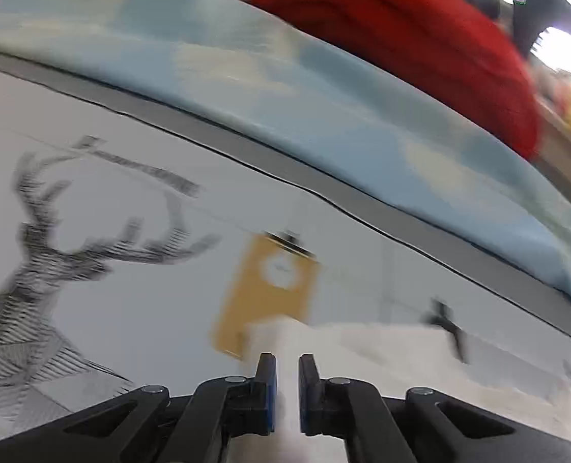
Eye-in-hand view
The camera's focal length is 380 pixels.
Which is closer: the white garment located at (381, 358), the point at (300, 293)?
white garment located at (381, 358)
Tell me how far into the scene the yellow tag located at (269, 292) sits, measured from the camera. In inches, please.
11.2
Between the yellow tag located at (269, 292) and the white garment located at (381, 358), how far is it? In inches, please.
3.8
What depth does the camera see the point at (330, 110) at? In inches, please.
18.8
whats closer to the camera the point at (246, 145) or the point at (46, 412)
point at (46, 412)
Less than 30 in between the lens and the point at (508, 318)?
yes
Does the point at (505, 245) fall at a range of less than 7 in from the camera?
no
